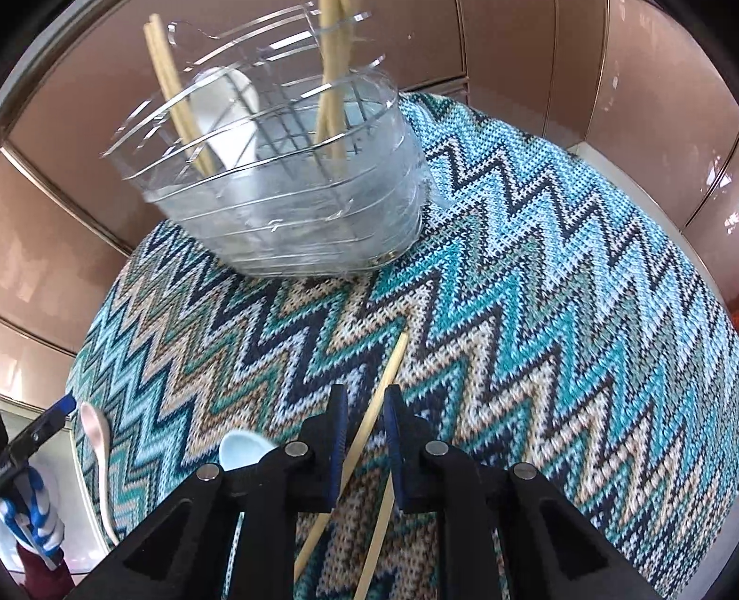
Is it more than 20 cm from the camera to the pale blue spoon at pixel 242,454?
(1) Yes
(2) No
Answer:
2
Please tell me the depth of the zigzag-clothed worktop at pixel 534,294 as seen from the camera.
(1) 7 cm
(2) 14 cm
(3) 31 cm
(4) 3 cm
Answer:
2
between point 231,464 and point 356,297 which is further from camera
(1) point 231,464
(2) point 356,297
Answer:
2
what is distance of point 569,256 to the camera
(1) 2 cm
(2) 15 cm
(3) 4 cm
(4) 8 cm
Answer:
2
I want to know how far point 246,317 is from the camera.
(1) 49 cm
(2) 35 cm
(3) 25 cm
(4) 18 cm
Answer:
4
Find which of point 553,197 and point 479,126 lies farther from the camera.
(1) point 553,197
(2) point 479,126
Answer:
2
